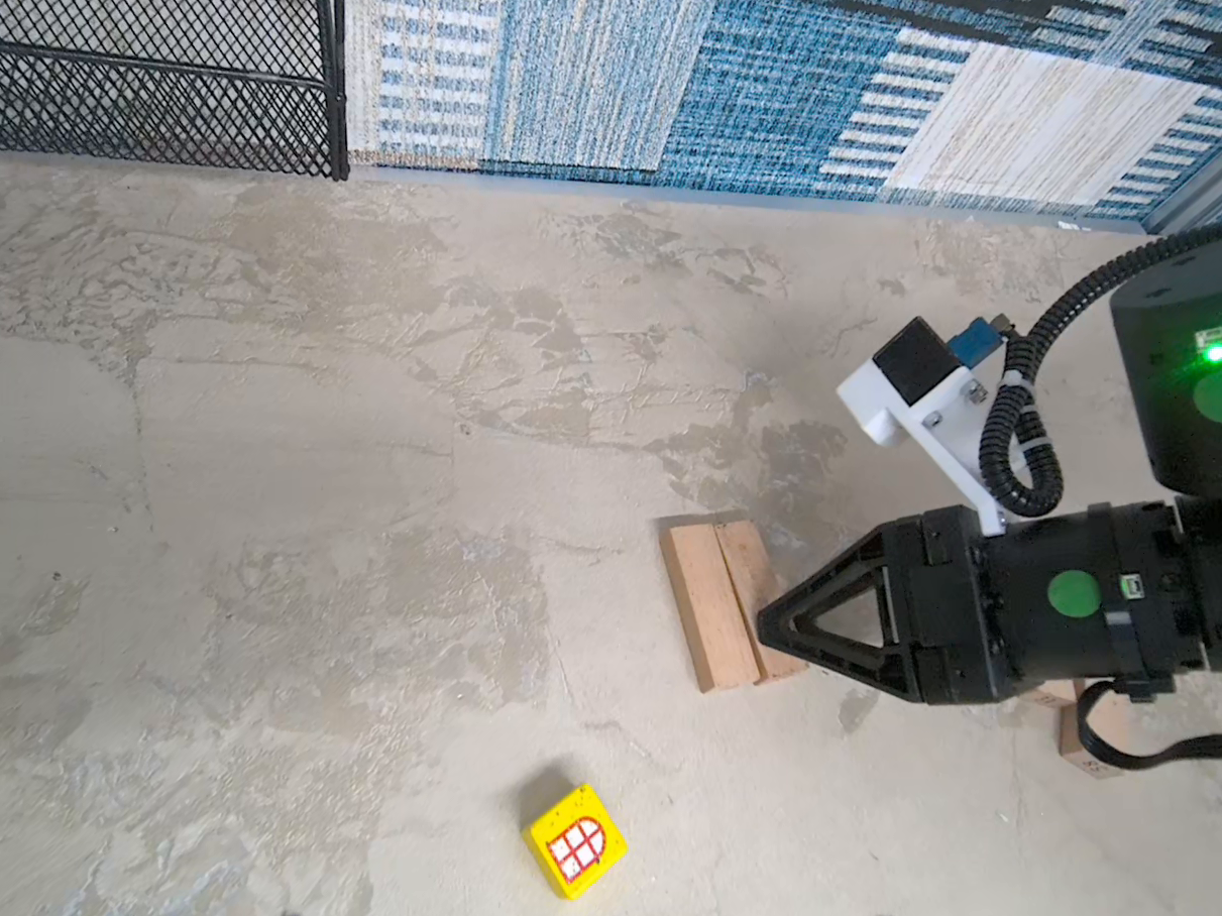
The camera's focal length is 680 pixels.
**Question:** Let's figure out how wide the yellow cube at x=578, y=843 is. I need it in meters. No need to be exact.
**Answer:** 0.03 meters or so.

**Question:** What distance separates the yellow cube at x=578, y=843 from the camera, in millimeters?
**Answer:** Depth: 259 millimeters.

